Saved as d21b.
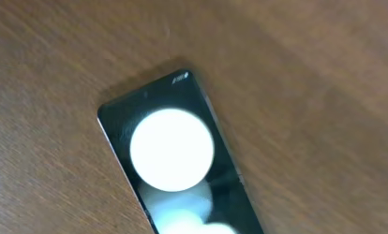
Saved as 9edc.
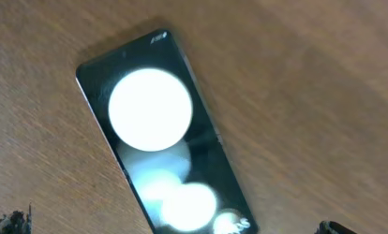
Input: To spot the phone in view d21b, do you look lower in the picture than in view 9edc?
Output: yes
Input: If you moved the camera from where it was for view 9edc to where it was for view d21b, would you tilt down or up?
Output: up
